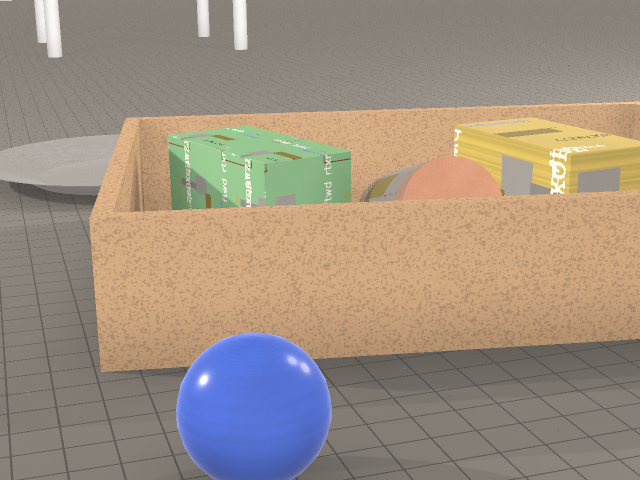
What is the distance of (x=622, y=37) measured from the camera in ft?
7.50

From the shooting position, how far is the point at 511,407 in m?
0.43

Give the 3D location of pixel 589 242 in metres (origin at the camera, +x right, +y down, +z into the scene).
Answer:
(0.132, 0.001, 0.491)

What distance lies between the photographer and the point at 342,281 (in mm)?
480

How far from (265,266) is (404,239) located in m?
0.07

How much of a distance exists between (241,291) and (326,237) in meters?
0.05

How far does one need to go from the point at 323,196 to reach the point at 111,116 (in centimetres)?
69.3

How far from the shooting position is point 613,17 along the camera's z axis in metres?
2.98

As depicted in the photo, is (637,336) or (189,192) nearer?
(637,336)

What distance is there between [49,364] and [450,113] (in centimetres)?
39.2

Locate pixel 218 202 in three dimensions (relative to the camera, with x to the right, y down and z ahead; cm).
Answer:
(-6.4, -2.4, 63.6)

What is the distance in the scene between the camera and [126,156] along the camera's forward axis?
23.56 inches

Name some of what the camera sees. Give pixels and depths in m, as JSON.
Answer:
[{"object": "ball", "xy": [253, 409], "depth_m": 0.342}]

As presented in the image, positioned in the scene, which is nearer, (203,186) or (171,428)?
(171,428)

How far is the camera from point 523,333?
500 mm

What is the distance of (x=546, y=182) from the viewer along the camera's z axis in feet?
1.98

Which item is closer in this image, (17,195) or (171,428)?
(171,428)

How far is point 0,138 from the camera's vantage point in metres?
1.10
